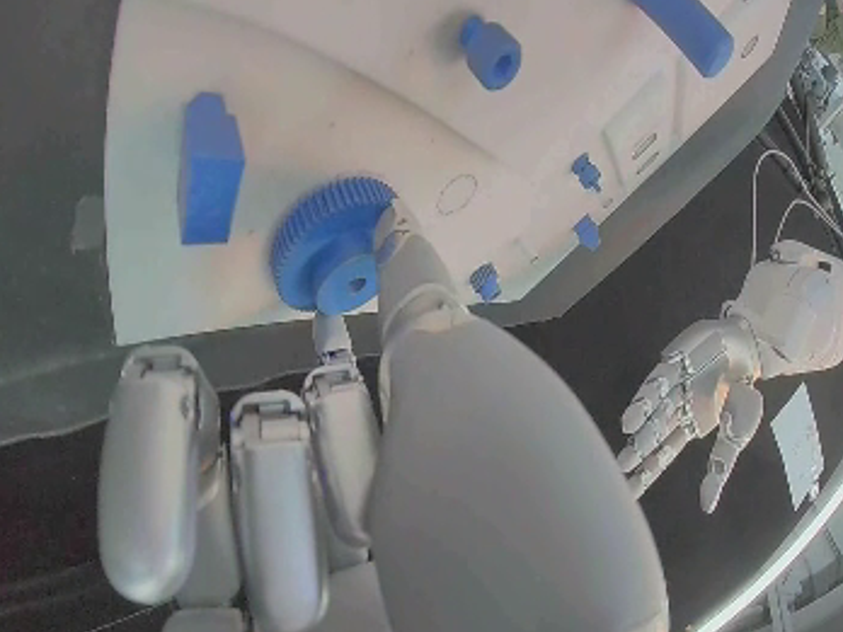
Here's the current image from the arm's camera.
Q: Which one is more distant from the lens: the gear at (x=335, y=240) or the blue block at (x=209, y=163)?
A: gear
